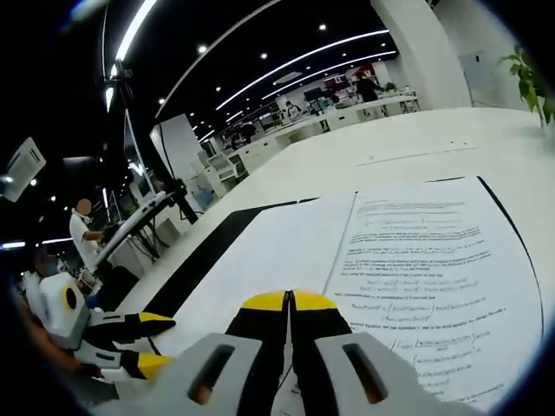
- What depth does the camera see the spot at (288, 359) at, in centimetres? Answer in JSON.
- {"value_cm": 9.4}
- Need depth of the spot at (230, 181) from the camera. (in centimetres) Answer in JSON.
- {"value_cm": 325.0}
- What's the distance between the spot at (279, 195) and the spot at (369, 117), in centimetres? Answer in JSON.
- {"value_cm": 453.3}
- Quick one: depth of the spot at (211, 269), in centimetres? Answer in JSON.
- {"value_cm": 24.3}
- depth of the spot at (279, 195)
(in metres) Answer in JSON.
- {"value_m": 0.380}
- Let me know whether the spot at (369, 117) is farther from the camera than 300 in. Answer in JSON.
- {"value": false}
